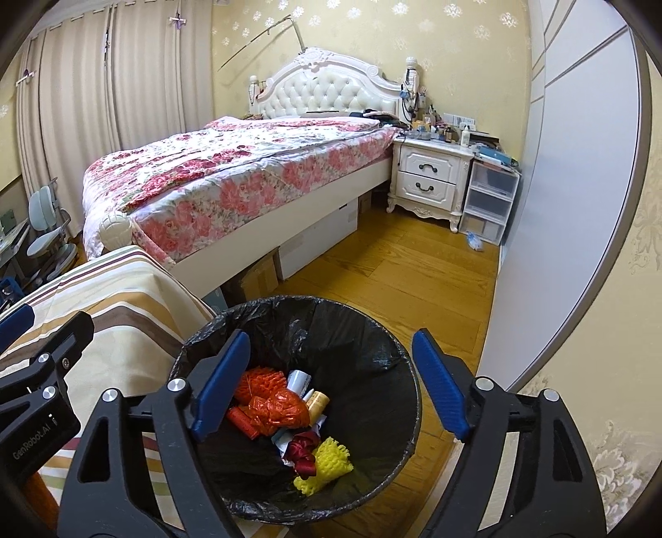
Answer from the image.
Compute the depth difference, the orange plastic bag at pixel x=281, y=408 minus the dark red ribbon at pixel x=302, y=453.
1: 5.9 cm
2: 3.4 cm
2
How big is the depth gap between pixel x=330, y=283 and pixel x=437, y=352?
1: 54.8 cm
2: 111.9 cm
2
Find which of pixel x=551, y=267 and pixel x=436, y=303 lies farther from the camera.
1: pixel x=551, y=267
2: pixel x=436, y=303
2
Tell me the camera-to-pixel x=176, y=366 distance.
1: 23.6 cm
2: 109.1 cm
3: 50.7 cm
1
